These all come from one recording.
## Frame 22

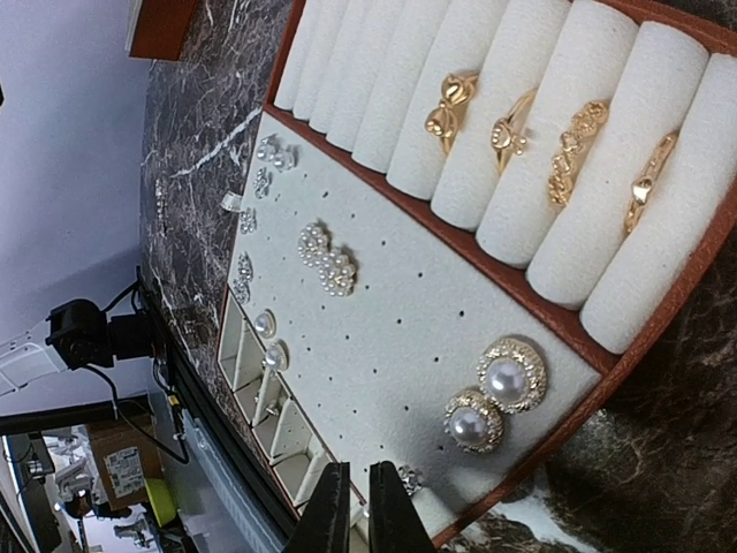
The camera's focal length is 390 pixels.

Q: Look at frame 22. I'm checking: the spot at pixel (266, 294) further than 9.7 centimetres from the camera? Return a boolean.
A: True
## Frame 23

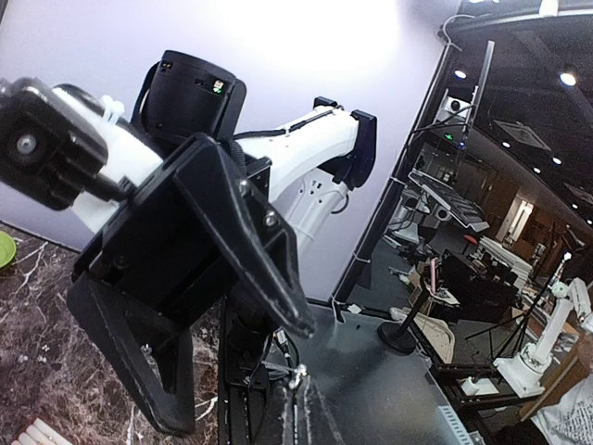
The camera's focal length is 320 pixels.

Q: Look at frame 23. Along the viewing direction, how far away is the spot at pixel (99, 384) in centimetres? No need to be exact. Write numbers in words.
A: Thirty-four centimetres
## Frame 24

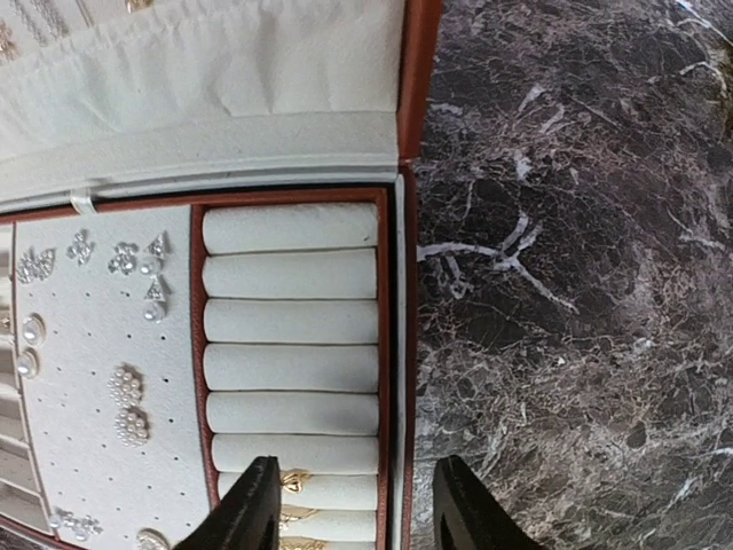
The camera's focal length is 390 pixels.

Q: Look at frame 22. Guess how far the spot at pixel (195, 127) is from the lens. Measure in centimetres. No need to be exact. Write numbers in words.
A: Thirty-one centimetres
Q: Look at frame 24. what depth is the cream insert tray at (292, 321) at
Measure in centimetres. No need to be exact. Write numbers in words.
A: Twelve centimetres
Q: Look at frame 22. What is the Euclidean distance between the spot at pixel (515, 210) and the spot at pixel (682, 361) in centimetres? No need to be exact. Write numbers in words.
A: Five centimetres
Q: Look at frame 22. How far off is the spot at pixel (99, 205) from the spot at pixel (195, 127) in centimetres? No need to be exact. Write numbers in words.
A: Forty-two centimetres
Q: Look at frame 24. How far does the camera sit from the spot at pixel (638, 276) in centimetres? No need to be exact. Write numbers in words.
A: Eighteen centimetres
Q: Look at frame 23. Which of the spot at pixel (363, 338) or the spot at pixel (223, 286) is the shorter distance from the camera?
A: The spot at pixel (223, 286)
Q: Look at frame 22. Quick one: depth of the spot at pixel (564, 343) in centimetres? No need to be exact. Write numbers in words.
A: Six centimetres
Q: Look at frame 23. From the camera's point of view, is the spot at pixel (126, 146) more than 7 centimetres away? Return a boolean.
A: True
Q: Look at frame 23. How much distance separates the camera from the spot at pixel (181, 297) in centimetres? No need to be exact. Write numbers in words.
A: Fifteen centimetres
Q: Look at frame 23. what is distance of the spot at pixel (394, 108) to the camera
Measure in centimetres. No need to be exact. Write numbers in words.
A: Sixty-three centimetres
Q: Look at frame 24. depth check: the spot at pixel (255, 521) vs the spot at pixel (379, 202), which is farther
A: The spot at pixel (379, 202)
